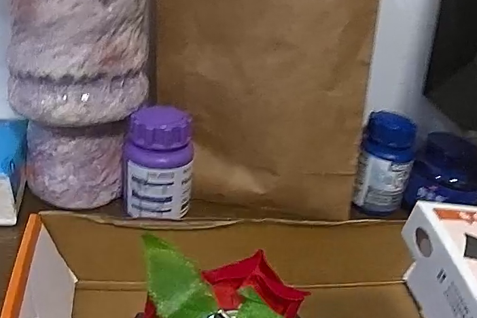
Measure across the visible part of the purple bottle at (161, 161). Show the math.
Physical size ≈ 6.1 cm
Endpoints: (124, 160), (193, 163)
Apparent size = √((193 - 124)² + (163 - 160)²) = 69 px
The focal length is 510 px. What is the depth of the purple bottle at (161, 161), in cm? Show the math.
Depth = focal length · physical size / apparent size = 510 · 6.1 / 69 = 45.1 cm
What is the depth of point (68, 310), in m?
0.35
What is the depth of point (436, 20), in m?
0.48
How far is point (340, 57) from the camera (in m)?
0.44
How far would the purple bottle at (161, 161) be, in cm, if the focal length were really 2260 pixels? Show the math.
Depth = focal length · physical size / apparent size = 2260 · 6.1 / 69 = 199.8 cm
